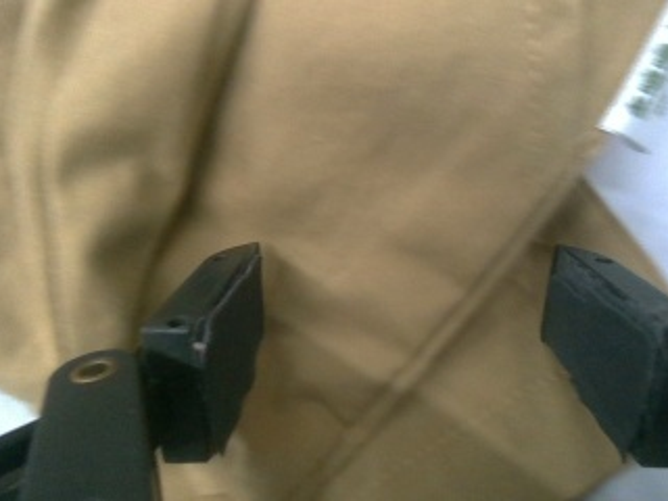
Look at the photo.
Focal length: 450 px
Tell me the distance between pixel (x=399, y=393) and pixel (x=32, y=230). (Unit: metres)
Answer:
Around 0.12 m, point to point.
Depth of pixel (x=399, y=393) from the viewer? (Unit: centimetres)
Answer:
About 11 cm from the camera.
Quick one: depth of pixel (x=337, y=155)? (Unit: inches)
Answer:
Somewhere near 5 in.
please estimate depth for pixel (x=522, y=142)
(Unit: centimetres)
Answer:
About 11 cm from the camera.
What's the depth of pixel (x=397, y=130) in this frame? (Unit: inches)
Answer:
About 5 in from the camera.
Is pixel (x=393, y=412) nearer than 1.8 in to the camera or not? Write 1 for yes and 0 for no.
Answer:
0
